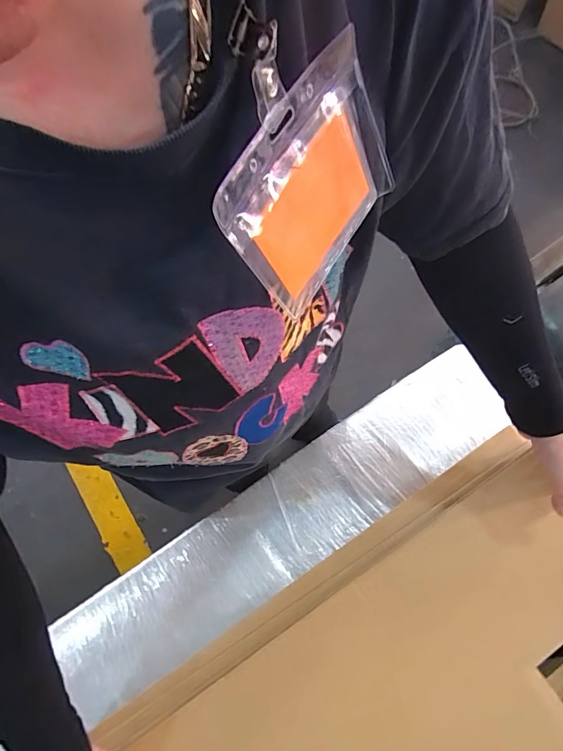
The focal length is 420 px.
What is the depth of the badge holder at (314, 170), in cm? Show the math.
Endpoints: (352, 24), (275, 301)
Physical span ≈ 13.8 cm
Apparent span = √((352 − 275)² + (301 − 24)²) = 288 px
Distance from the camera = focal length × physical span ÷ apparent span = 420 × 13.8 ÷ 288 = 20.1 cm
